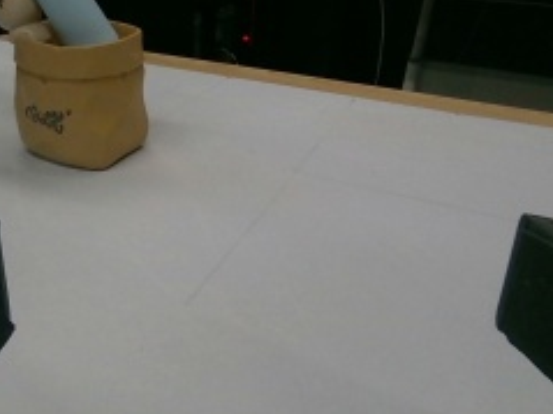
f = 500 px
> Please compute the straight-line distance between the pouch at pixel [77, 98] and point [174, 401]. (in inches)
They're about 7.3 in apart.
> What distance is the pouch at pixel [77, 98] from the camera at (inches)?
Its depth is about 10.9 in.
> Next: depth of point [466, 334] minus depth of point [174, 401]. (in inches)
Estimated 1.5 in.
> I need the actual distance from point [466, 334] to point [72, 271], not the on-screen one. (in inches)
Just about 6.6 in.
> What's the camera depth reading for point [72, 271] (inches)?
8.6 in, roughly.
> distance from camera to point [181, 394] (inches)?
Roughly 6.7 in from the viewpoint.
